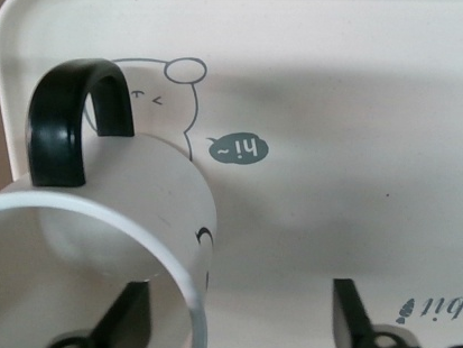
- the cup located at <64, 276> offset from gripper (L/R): left by 0.090 meters
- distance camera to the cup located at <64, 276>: 0.211 meters
